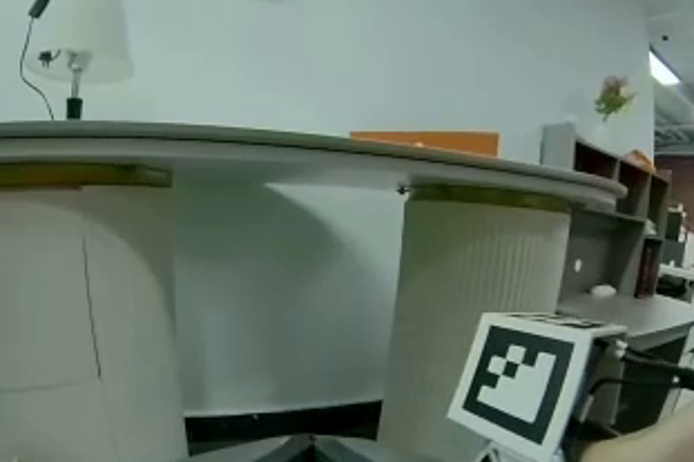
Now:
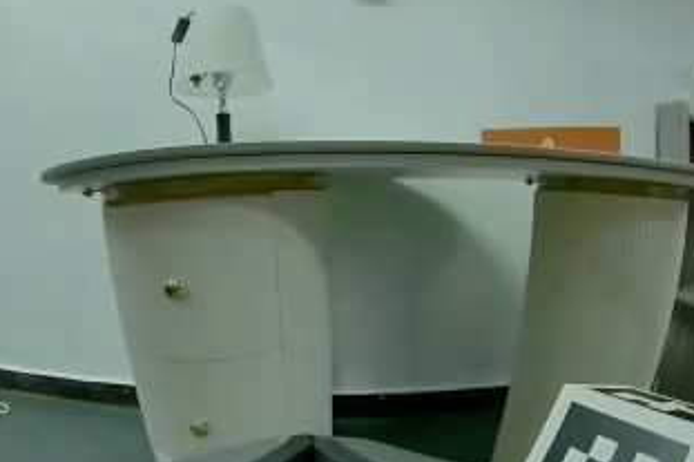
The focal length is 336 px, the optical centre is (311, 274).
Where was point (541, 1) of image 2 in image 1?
[434, 15]
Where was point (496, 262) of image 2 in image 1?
[367, 273]
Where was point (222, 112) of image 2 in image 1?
[73, 97]
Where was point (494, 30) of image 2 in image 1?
[382, 38]
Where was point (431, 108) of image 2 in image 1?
[309, 111]
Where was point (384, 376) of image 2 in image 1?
[253, 394]
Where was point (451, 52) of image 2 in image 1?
[336, 55]
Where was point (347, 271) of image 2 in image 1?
[211, 280]
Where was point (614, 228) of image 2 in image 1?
[484, 239]
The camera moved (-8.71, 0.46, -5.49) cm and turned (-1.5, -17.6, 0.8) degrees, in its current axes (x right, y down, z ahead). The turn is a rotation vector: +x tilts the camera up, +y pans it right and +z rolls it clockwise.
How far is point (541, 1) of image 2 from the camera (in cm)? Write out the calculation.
Match in image 1: (434, 15)
Lens distortion: too large to triangulate
Depth by eye ~ 70.9 cm
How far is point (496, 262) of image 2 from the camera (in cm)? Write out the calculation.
Match in image 1: (367, 273)
Lens distortion: too large to triangulate
Depth by eye ~ 90.5 cm
